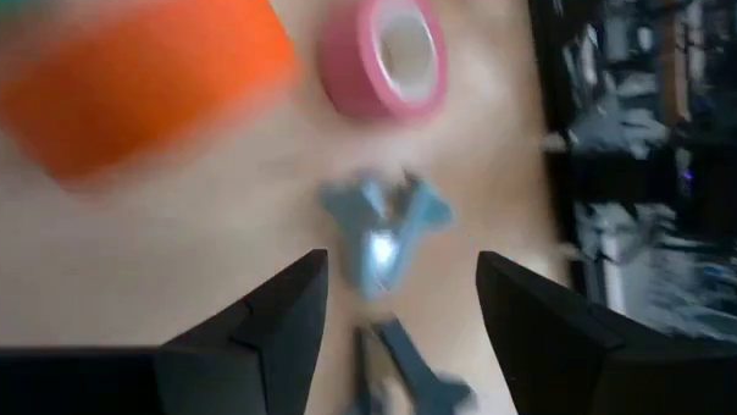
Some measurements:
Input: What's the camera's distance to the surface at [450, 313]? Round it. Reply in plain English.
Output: The estimated depth of the surface at [450, 313] from the camera is 0.24 m.
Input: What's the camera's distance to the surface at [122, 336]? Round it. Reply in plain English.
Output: The estimated depth of the surface at [122, 336] from the camera is 0.11 m.
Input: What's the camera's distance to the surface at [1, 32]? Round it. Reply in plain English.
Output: The estimated depth of the surface at [1, 32] from the camera is 0.09 m.
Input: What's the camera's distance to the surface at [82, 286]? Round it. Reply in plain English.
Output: The estimated depth of the surface at [82, 286] from the camera is 0.11 m.
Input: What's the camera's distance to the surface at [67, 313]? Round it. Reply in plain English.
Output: The estimated depth of the surface at [67, 313] from the camera is 0.10 m.
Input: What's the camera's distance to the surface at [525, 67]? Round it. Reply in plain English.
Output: The estimated depth of the surface at [525, 67] from the camera is 0.33 m.
